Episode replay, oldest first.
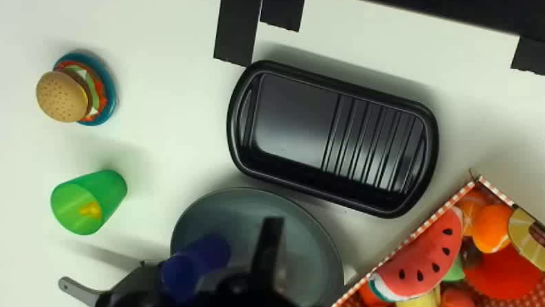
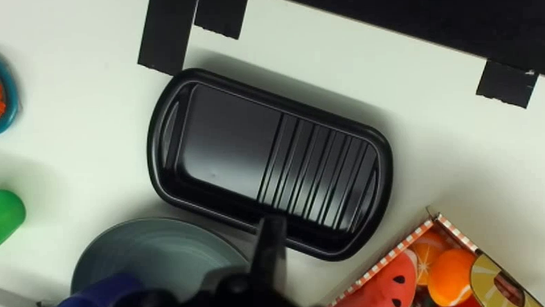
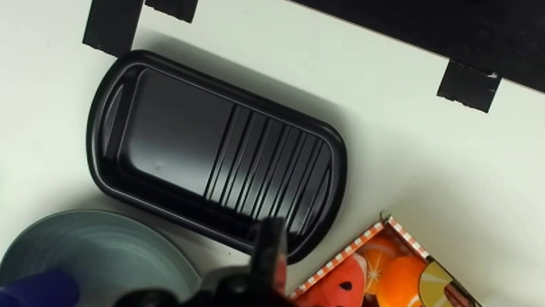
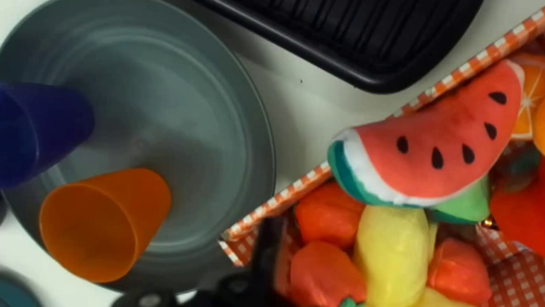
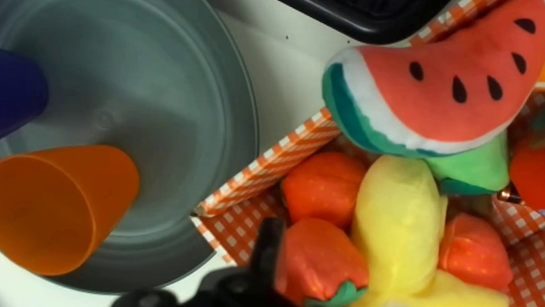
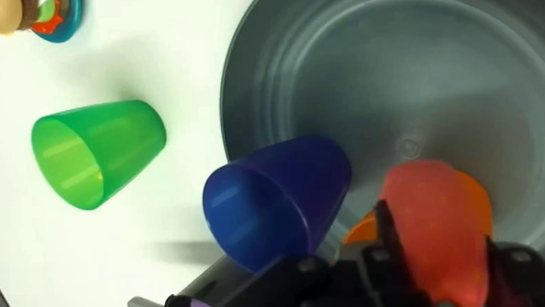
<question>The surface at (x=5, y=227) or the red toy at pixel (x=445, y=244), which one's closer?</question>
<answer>the red toy at pixel (x=445, y=244)</answer>
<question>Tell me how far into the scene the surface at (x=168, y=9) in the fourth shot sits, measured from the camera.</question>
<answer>14.6 inches</answer>
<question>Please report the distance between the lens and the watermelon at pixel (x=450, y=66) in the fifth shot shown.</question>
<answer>7.6 inches</answer>
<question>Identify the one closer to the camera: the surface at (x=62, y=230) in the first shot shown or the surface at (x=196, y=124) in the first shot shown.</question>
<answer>the surface at (x=196, y=124) in the first shot shown</answer>
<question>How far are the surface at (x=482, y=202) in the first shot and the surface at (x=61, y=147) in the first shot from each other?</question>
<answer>23.4 inches</answer>
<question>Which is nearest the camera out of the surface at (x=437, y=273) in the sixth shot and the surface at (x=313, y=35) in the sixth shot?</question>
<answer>the surface at (x=437, y=273) in the sixth shot</answer>
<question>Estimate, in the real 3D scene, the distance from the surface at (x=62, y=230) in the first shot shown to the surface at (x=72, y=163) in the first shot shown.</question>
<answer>5.1 inches</answer>
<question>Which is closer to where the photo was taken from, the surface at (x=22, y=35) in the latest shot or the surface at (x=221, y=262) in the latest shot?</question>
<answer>the surface at (x=221, y=262) in the latest shot</answer>
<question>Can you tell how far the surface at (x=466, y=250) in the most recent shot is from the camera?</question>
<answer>5.1 inches</answer>
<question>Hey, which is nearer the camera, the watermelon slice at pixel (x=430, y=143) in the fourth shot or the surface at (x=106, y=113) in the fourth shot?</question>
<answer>the watermelon slice at pixel (x=430, y=143) in the fourth shot</answer>
